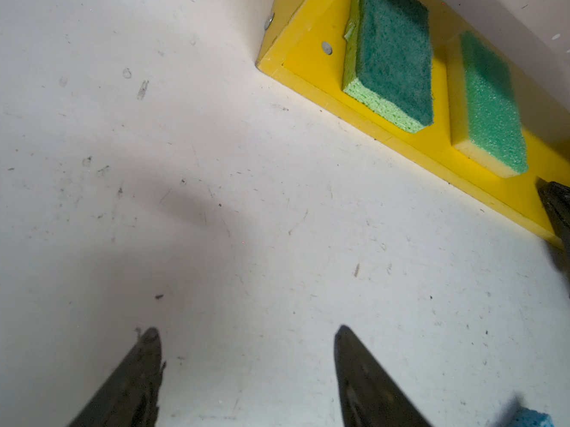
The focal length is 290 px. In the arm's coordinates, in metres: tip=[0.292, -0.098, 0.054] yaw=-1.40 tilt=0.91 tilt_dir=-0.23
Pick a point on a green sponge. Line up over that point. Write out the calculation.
Green sponge: at (386, 78)
Spot straight below the gripper: (204, 324)
Error right in the image ≈ 0.109 m
Error up in the image ≈ 0.136 m
Image right, in the arm's axes = (cos(yaw), sin(yaw)) = (cos(-1.40), sin(-1.40)) = (0.170, -0.985)
Image up, in the arm's axes = (-sin(yaw), cos(yaw)) = (0.985, 0.170)
Move = error right × image right + error up × image up = 0.109 × (0.170, -0.985) + 0.136 × (0.985, 0.170) = (0.152, -0.084) m
New position = tip + move = (0.292, -0.098) + (0.152, -0.084) = (0.444, -0.182) m
Distance to move = √(0.152² + (-0.084)²) = 0.174 m
Lined up before moving (within 0.02 m)? 0.174 ≥ 0.02, so no
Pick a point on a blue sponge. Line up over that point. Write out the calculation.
Blue sponge: at (532, 420)
Spot straight below the gripper: (204, 324)
Error right in the image ≈ 0.230 m
Error up in the image ≈ -0.066 m
Image right, in the arm's axes = (cos(yaw), sin(yaw)) = (cos(-1.40), sin(-1.40)) = (0.170, -0.985)
Image up, in the arm's axes = (-sin(yaw), cos(yaw)) = (0.985, 0.170)
Move = error right × image right + error up × image up = 0.230 × (0.170, -0.985) + (-0.066) × (0.985, 0.170) = (-0.026, -0.238) m
New position = tip + move = (0.292, -0.098) + (-0.026, -0.238) = (0.266, -0.336) m
Distance to move = √((-0.026)² + (-0.238)²) = 0.239 m
Lined up before moving (within 0.02 m)? 0.239 ≥ 0.02, so no
